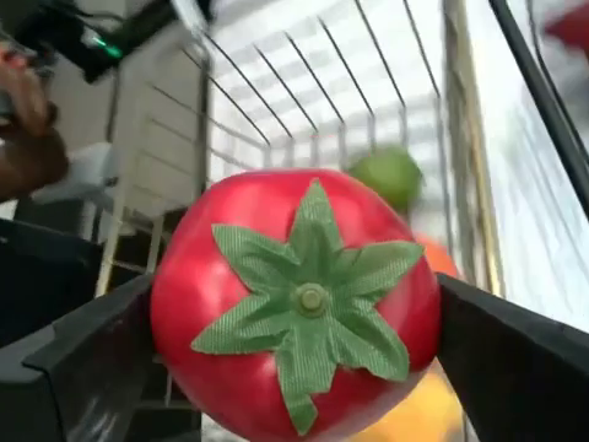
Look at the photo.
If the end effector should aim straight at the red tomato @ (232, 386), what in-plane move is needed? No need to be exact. 15mm left and 3mm down
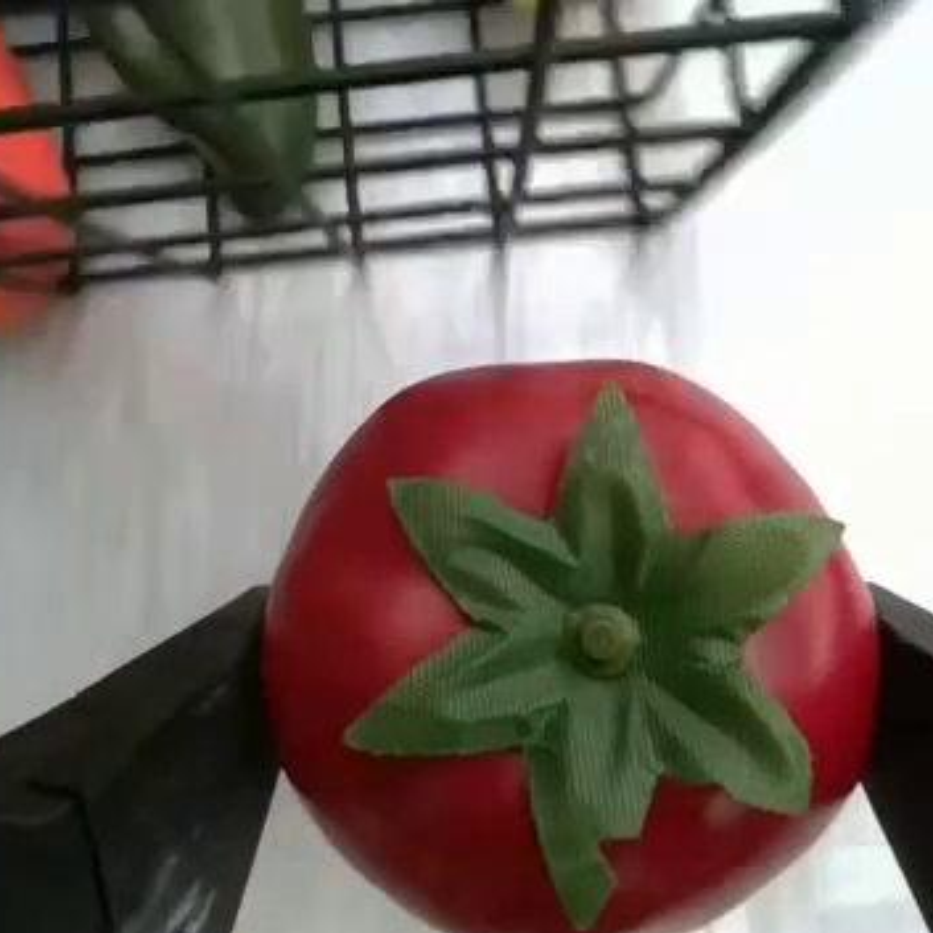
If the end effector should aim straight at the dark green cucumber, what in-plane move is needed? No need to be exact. 64mm left and 75mm up
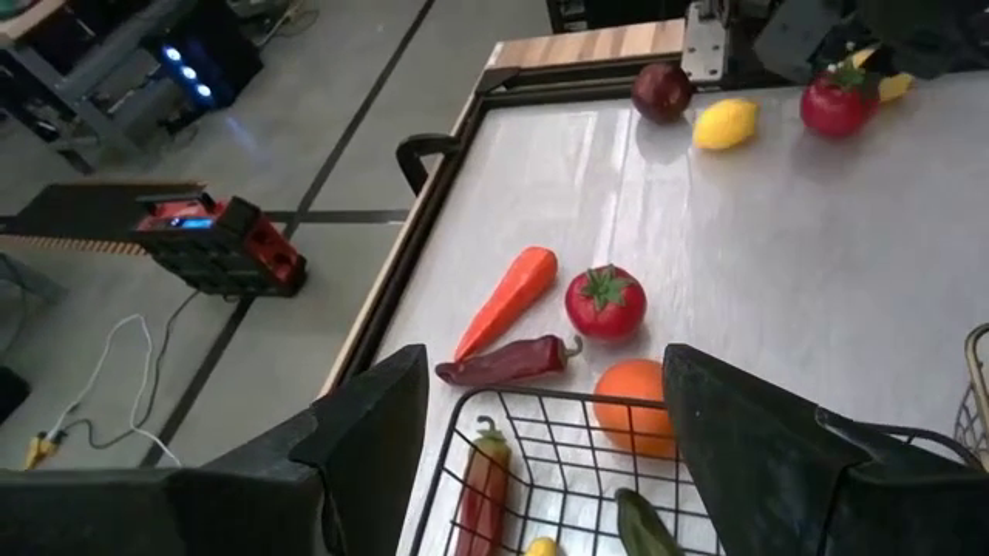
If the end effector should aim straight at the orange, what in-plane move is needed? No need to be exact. 85mm right and 138mm down
